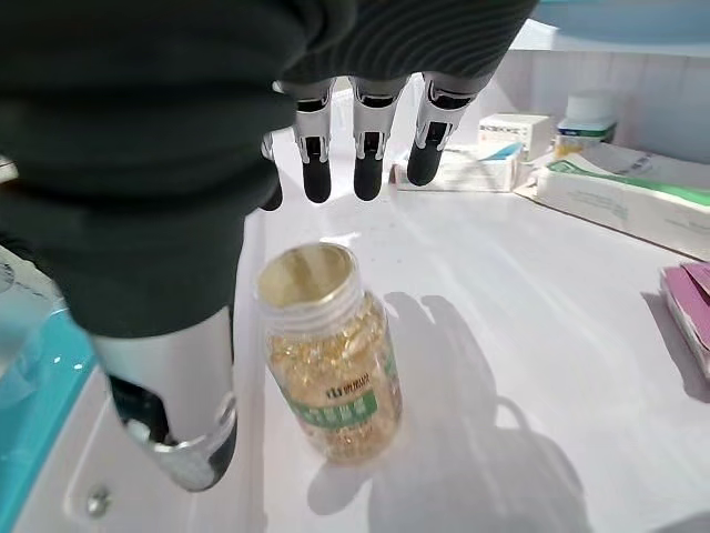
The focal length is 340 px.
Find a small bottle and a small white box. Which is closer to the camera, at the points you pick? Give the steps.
Small bottle: pixel (328, 344), depth: about 12.9 cm
Small white box: pixel (530, 130), depth: about 36.5 cm
Depths: 12.9 < 36.5
Answer: small bottle
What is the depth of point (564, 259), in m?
0.247
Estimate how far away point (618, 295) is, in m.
0.211
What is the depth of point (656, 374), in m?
0.167
